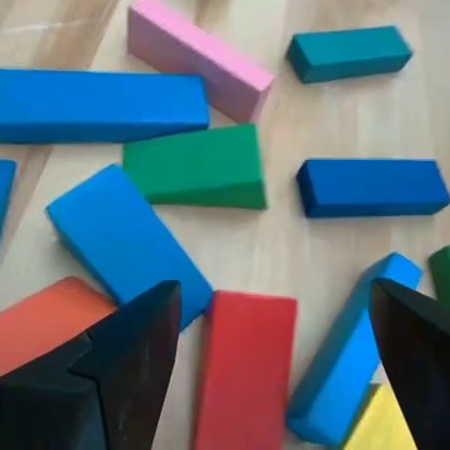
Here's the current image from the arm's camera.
How far across, left or right, is the red block @ (244,366) from the jaws? No need to be exact.
8 mm to the left
Given the gripper's current pointing direction, how far ahead of the fingertips is the red block @ (244,366)? No need to be exact.
about 13 mm
In the robot's wrist image, does the tool tip move up or down to aim at the red block @ (244,366)?
down
